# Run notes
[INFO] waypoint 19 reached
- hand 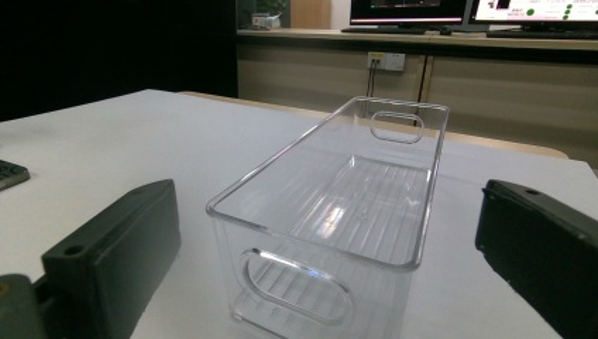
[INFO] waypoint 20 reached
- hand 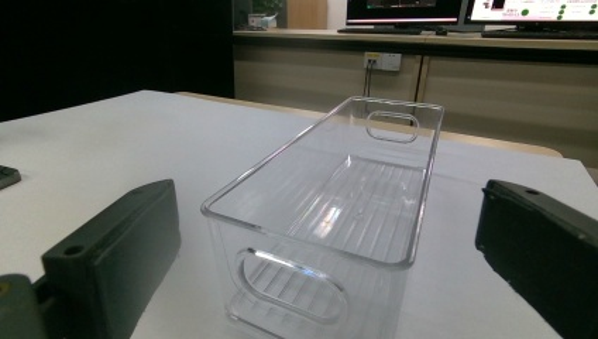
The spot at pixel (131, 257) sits 2.5 in from the camera.
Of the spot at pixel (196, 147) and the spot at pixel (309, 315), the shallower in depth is the spot at pixel (309, 315).
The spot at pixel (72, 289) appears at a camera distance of 2.1 in.
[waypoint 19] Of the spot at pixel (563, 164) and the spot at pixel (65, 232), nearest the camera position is the spot at pixel (65, 232).
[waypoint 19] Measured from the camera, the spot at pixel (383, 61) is 56.5 in away.
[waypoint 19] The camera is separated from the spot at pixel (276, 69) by 68.4 in.
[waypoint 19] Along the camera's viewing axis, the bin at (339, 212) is 10.7 in out.
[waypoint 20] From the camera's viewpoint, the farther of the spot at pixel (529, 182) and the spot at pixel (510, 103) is the spot at pixel (510, 103).
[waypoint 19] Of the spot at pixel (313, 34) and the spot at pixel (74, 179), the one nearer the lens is the spot at pixel (74, 179).
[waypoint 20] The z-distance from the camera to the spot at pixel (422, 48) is 50.3 in.
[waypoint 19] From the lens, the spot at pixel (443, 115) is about 11.8 in away.
